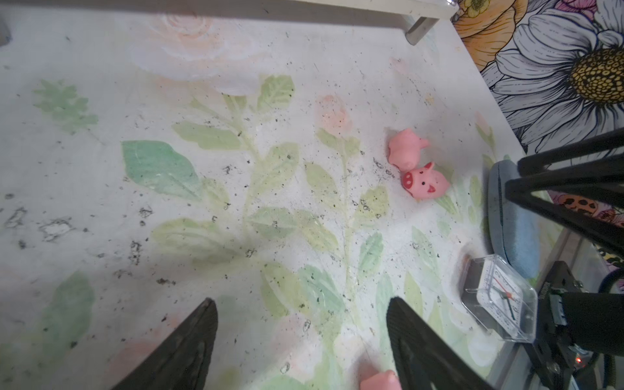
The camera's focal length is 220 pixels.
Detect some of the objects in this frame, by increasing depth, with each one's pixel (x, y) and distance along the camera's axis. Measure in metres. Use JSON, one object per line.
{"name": "pink pig toy", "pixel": [425, 182], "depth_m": 0.226}
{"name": "pink pig toy", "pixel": [405, 148], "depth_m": 0.230}

